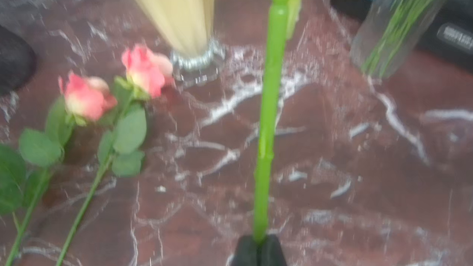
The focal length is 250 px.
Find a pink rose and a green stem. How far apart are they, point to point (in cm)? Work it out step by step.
Pink rose: pixel (87, 98), depth ≈ 34.4 cm
Green stem: pixel (47, 175), depth ≈ 33.4 cm
Offset across the image ≈ 10.5 cm
Depth offset = 34.4 - 33.4 = 1.0 cm
Total distance = √(offset across the image² + depth offset²) = √(10.5² + 1.0²) = 10.5 cm
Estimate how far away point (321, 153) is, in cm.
35.8
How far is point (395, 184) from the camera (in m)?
0.340
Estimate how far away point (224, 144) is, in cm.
36.5
